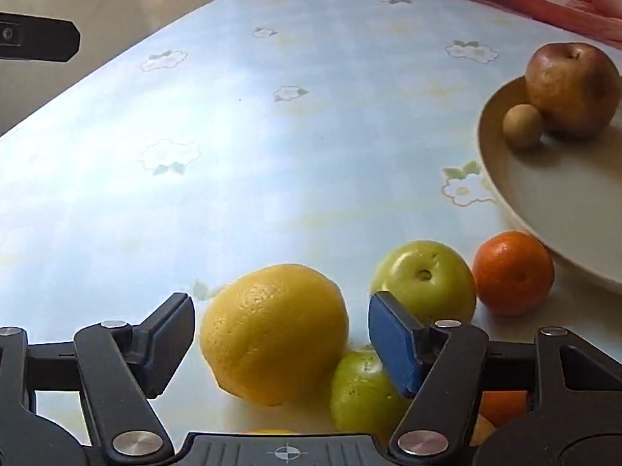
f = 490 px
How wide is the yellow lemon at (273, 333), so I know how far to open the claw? Around 58 mm.
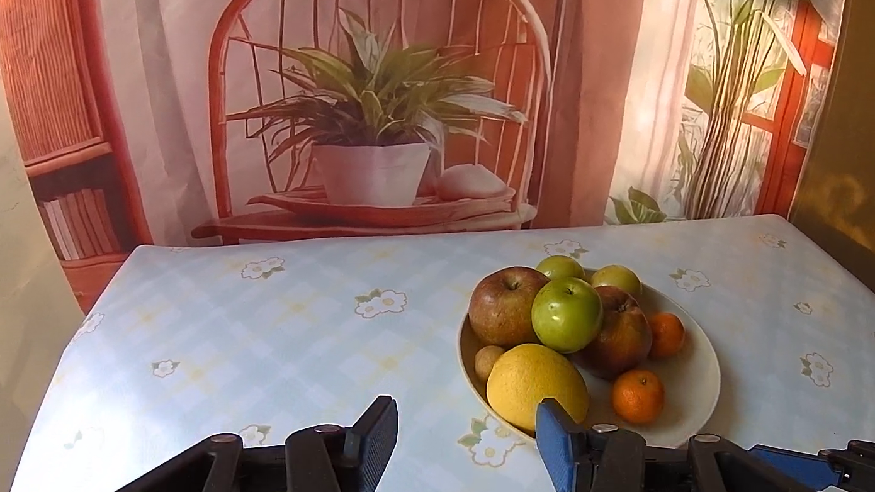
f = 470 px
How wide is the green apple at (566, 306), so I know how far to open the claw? Around 45 mm.
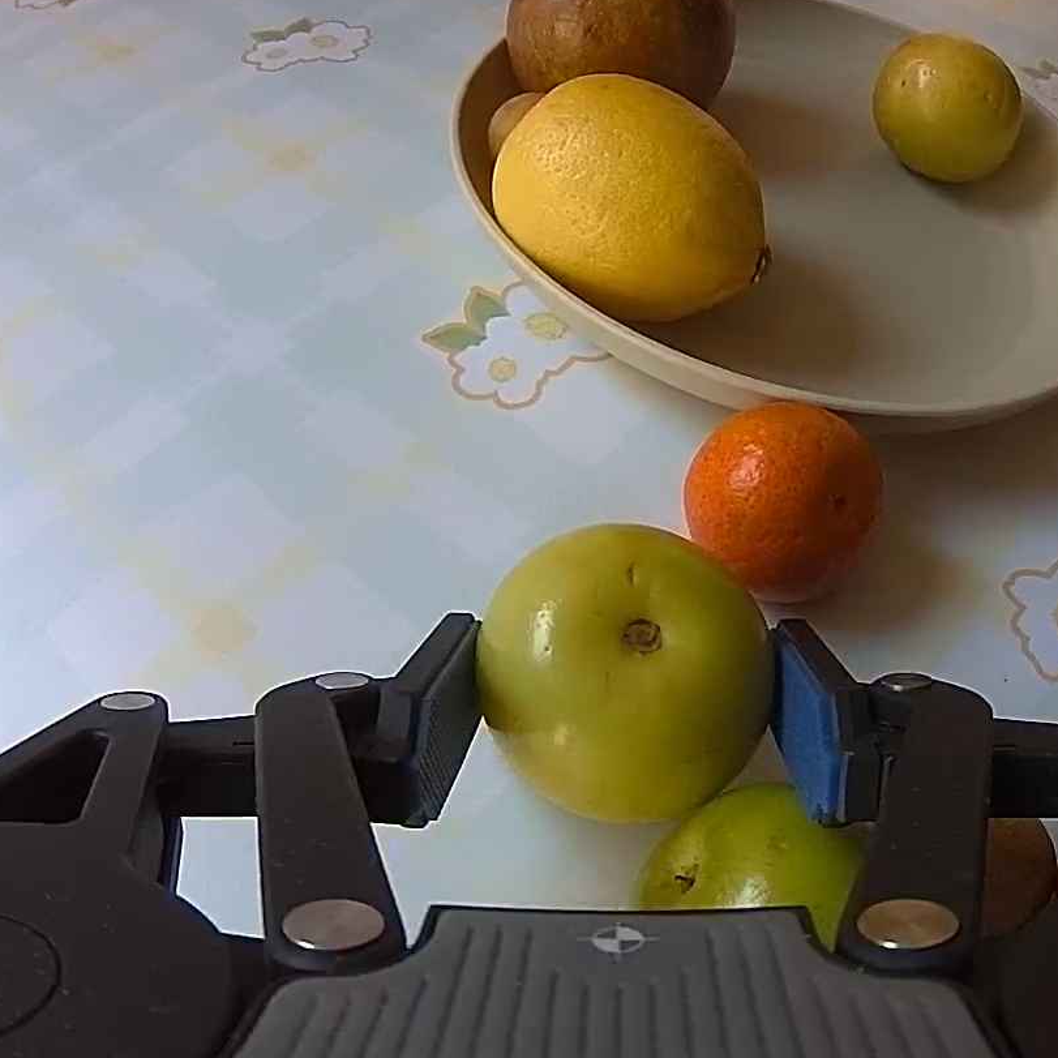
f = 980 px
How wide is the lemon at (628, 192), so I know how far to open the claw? Around 62 mm.
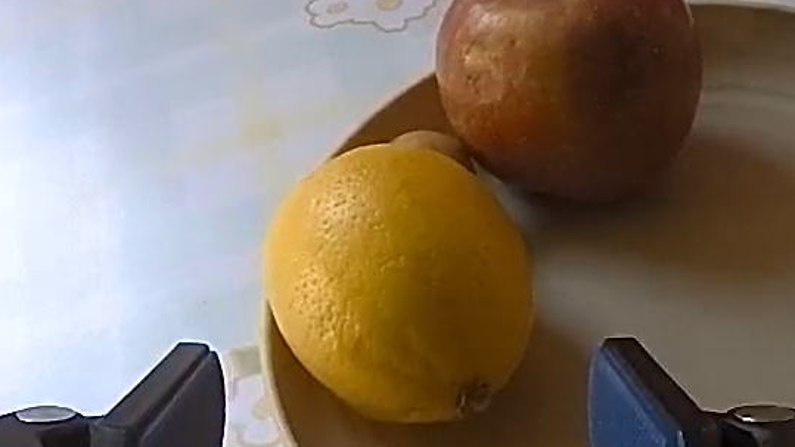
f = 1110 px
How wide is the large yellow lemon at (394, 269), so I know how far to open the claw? Around 61 mm.
